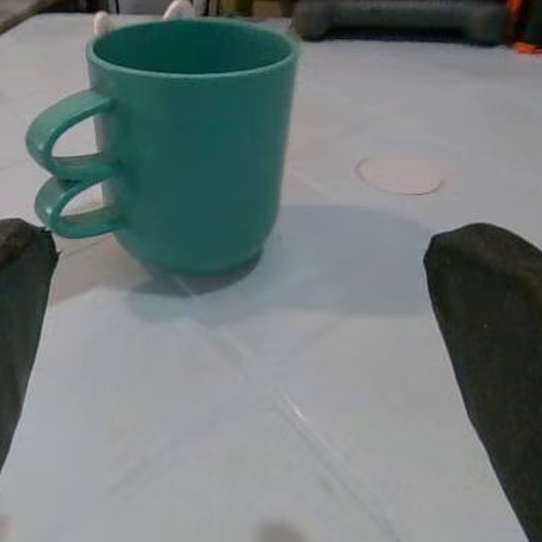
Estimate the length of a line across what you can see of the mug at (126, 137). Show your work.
Actual span ≈ 9.7 cm
Edges: (30, 125), (284, 158)
Span in pixels = √((284 - 30)² + (158 - 125)²) = 256 px
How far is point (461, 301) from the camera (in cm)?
9.1
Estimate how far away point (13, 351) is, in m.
0.082
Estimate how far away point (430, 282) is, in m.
0.103
